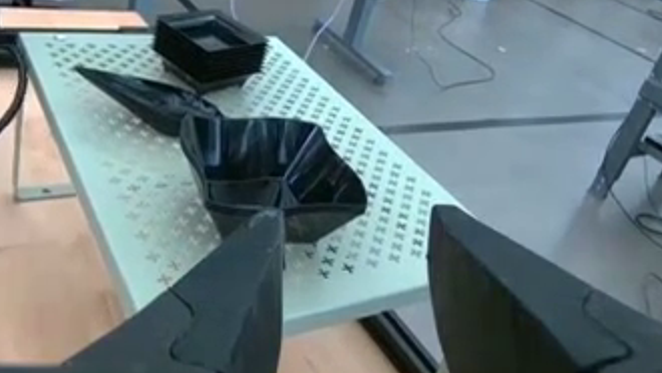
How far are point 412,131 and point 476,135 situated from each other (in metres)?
0.334

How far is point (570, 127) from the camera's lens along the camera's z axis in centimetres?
337.2

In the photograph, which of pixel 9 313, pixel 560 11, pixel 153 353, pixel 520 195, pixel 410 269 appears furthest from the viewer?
pixel 560 11

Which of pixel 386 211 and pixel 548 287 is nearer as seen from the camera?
pixel 548 287

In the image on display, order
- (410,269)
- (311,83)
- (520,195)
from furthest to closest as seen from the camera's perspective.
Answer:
(520,195), (311,83), (410,269)

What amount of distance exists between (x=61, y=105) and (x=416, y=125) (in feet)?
8.452

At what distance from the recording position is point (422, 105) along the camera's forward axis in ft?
10.166

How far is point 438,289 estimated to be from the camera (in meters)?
0.101

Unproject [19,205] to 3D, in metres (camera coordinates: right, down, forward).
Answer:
(-0.267, 0.016, 0.541)

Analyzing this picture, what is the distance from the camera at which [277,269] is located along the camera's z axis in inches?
3.51

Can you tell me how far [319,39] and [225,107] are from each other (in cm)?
307.1

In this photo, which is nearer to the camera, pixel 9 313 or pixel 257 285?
pixel 257 285

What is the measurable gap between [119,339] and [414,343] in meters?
0.465

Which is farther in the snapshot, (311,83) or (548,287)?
(311,83)

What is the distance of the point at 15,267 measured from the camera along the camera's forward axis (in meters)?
0.485

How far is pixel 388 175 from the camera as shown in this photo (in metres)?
0.443

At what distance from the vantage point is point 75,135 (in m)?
0.380

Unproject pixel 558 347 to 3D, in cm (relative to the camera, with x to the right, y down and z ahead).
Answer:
(2.2, 1.6, 6.7)

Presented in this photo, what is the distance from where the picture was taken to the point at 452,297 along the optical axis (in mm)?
95

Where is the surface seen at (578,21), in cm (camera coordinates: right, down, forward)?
(199.3, -134.4, 527.8)

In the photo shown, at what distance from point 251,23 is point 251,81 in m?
3.058

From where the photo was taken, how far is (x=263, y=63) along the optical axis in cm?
54.6

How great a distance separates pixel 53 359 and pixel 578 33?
5.147 metres
